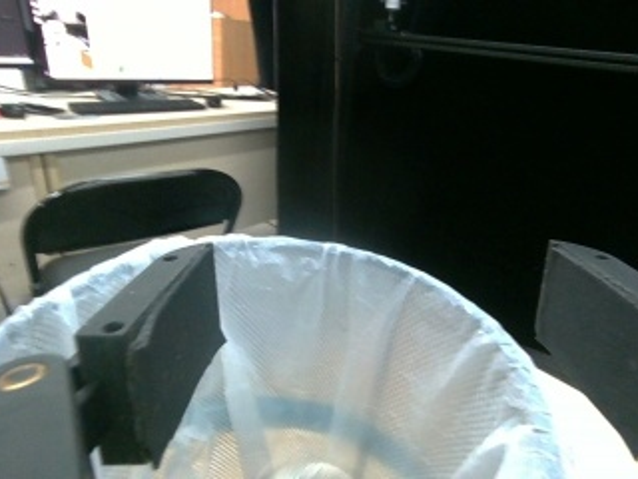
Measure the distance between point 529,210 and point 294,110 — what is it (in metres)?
0.80

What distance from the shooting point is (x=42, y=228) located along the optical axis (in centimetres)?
83.7

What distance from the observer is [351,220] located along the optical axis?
1.61m

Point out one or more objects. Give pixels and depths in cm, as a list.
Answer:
- black folding chair [128,214]: 91.2 cm
- monitor [128,36]: 160.3 cm
- long desk [94,124]: 132.2 cm

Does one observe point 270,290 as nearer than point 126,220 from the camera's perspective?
Yes

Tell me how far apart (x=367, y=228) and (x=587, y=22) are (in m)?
0.87

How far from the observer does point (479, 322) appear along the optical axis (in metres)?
0.22

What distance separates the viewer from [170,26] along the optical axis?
1.69m

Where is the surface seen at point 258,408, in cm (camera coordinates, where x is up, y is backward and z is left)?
(-12.6, -32.6, 4.5)

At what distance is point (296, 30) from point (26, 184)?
0.90m

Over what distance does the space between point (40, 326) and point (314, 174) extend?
53.97 inches

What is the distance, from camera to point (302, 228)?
1.62 metres

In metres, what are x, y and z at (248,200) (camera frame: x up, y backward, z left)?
(0.161, -1.807, 0.290)

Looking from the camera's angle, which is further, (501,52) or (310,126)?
(310,126)

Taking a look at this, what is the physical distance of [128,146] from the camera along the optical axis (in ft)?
4.60

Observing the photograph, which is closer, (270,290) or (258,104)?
(270,290)

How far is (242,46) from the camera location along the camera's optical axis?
218.4cm

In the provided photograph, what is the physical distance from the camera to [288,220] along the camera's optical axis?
1606mm
